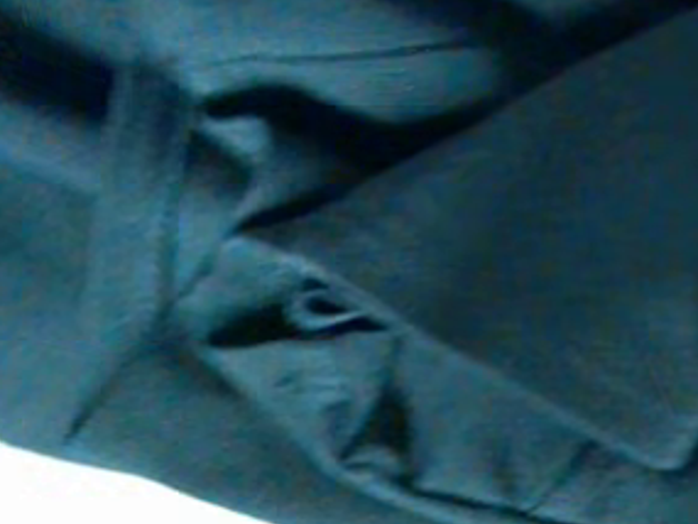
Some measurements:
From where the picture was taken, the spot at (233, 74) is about 14 centimeters away.
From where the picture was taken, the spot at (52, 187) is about 15 centimeters away.
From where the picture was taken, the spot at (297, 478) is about 15 centimeters away.
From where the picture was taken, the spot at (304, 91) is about 14 centimeters away.
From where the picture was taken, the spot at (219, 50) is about 14 centimeters away.
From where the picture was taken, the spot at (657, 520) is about 14 centimeters away.
